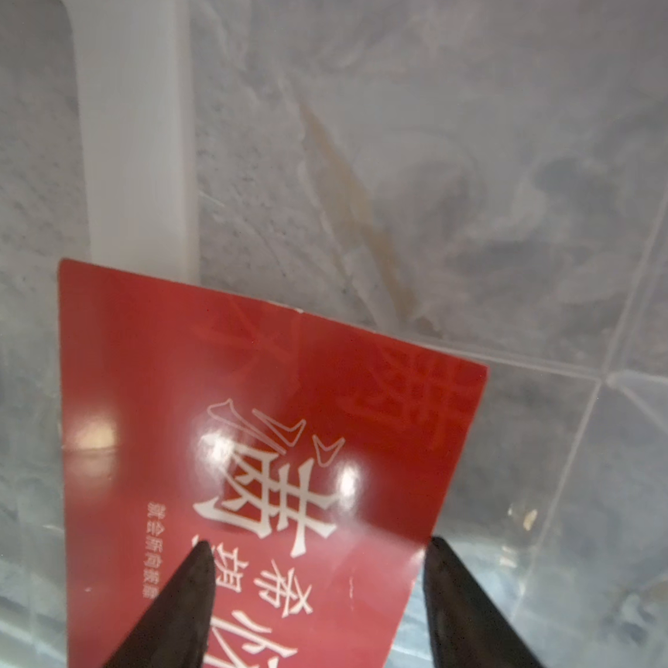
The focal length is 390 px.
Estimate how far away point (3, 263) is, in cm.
11.5
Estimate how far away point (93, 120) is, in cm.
9.7
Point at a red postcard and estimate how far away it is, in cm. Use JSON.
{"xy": [269, 430], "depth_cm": 8.9}
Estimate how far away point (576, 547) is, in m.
0.09
